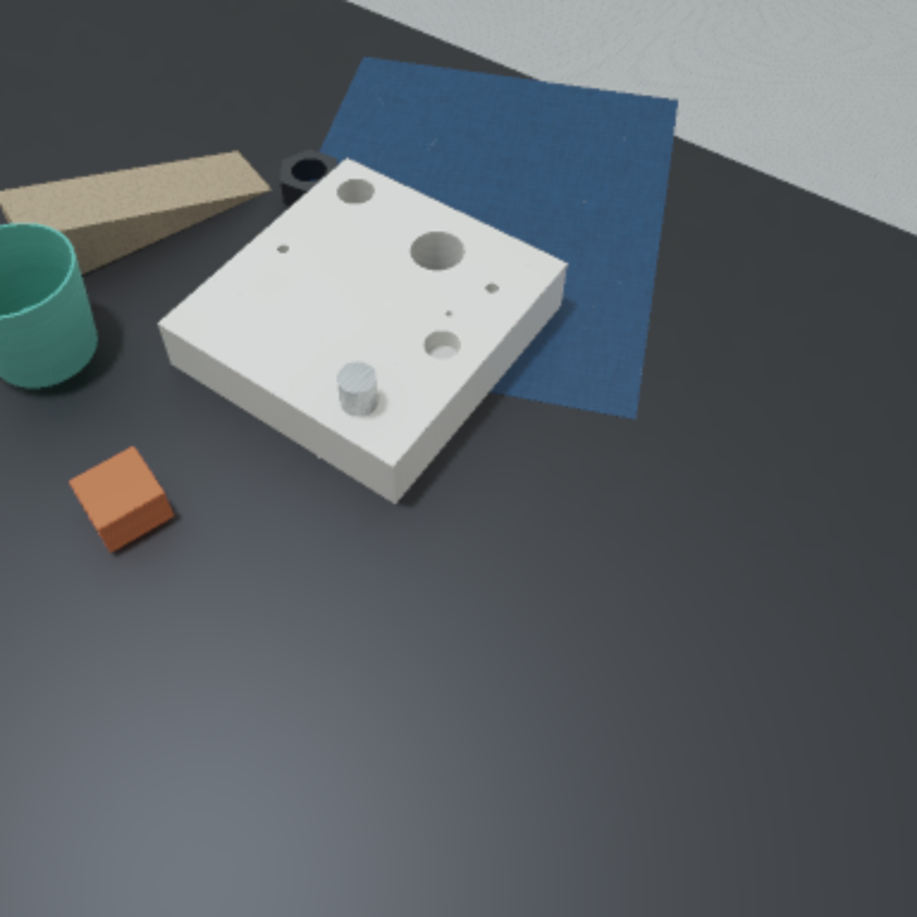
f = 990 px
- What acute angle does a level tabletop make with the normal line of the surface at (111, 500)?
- 90°
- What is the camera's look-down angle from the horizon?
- 57°
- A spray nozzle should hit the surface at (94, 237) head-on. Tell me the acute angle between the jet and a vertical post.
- 89°
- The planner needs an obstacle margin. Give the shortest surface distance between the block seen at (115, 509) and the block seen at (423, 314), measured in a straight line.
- 6.4cm
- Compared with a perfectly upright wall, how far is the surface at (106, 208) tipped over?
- 73°
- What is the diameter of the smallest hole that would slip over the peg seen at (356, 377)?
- 2.1cm
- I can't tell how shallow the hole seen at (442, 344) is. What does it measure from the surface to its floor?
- 1.4cm
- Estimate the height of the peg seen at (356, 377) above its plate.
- 2.2cm
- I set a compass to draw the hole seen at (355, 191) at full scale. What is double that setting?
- 2.5cm
